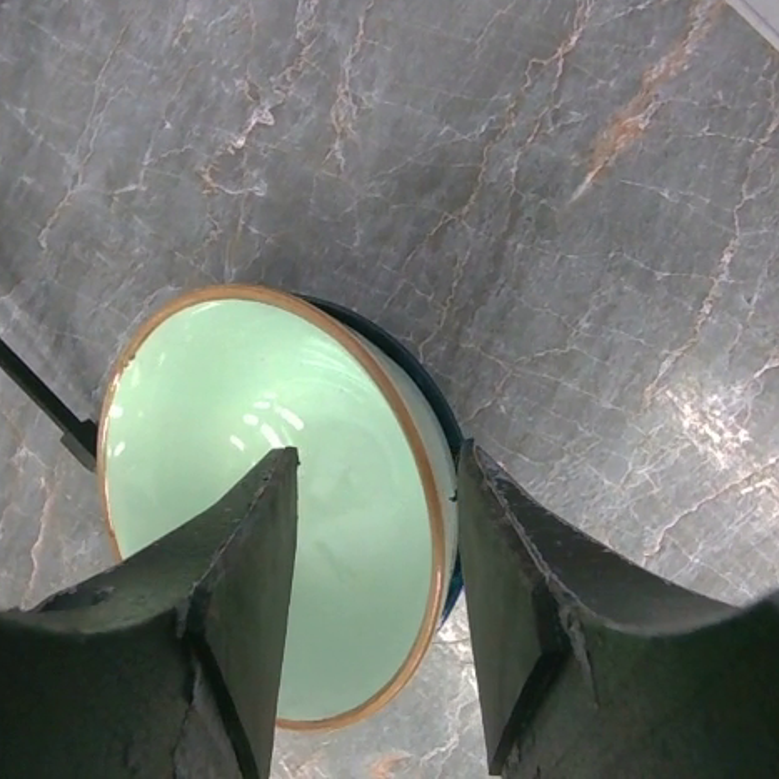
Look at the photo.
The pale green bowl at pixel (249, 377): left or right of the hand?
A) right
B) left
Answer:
B)
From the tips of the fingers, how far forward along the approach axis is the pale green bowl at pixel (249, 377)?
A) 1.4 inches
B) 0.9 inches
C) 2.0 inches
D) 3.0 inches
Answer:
C)
